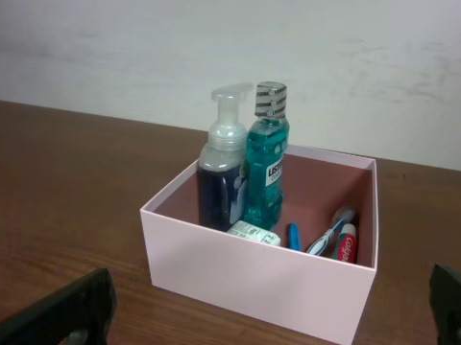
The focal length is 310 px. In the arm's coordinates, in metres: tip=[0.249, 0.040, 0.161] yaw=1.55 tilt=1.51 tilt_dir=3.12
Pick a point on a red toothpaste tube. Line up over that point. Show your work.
Red toothpaste tube: pixel (348, 243)
Where the gripper would land: below the image
Error right in the image ≈ 0.103 m
Error up in the image ≈ 0.203 m
Image right, in the arm's axes = (cos(yaw), sin(yaw)) = (cos(1.55), sin(1.55)) = (0.021, 1.000)
Image up, in the arm's axes = (-sin(yaw), cos(yaw)) = (-1.000, 0.021)
Move = error right × image right + error up × image up = 0.103 × (0.021, 1.000) + 0.203 × (-1.000, 0.021) = (-0.201, 0.107) m
New position = tip + move = (0.249, 0.040) + (-0.201, 0.107) = (0.048, 0.147) m
Distance to move = √((-0.201)² + 0.107²) = 0.228 m
Lined up before moving (within 0.02 m)? 0.228 ≥ 0.02, so no
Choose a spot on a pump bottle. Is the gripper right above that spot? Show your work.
Pump bottle: pixel (221, 177)
Where the gripper would land: below the image
Error right in the image ≈ -0.042 m
Error up in the image ≈ 0.218 m
Image right, in the arm's axes = (cos(yaw), sin(yaw)) = (cos(1.55), sin(1.55)) = (0.021, 1.000)
Image up, in the arm's axes = (-sin(yaw), cos(yaw)) = (-1.000, 0.021)
Move = error right × image right + error up × image up = -0.042 × (0.021, 1.000) + 0.218 × (-1.000, 0.021) = (-0.219, -0.037) m
New position = tip + move = (0.249, 0.040) + (-0.219, -0.037) = (0.030, 0.003) m
Distance to move = √((-0.219)² + (-0.037)²) = 0.222 m
Lined up (within 0.02 m)? 0.222 ≥ 0.02, so no
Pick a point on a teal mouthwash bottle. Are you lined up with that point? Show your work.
Teal mouthwash bottle: pixel (267, 157)
Where the gripper would land: below the image
Error right in the image ≈ 0.005 m
Error up in the image ≈ 0.227 m
Image right, in the arm's axes = (cos(yaw), sin(yaw)) = (cos(1.55), sin(1.55)) = (0.021, 1.000)
Image up, in the arm's axes = (-sin(yaw), cos(yaw)) = (-1.000, 0.021)
Move = error right × image right + error up × image up = 0.005 × (0.021, 1.000) + 0.227 × (-1.000, 0.021) = (-0.227, 0.010) m
New position = tip + move = (0.249, 0.040) + (-0.227, 0.010) = (0.022, 0.050) m
Distance to move = √((-0.227)² + 0.010²) = 0.227 m
Lined up (within 0.02 m)? 0.227 ≥ 0.02, so no
